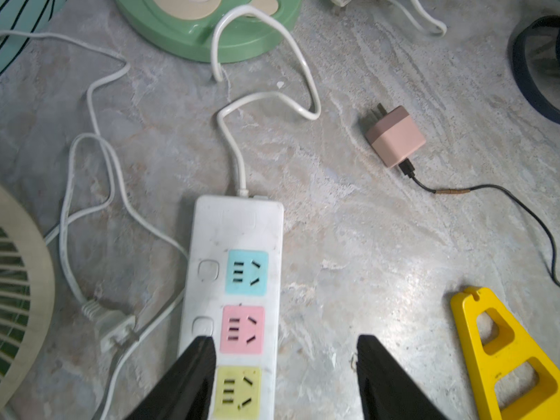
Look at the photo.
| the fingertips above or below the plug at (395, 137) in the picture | below |
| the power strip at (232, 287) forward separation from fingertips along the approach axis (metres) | 0.08 |
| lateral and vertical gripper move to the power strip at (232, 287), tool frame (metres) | 0.04 to the left, 0.05 down |
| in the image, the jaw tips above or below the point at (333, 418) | above |
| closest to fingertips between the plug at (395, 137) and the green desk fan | plug |
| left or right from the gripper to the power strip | left |
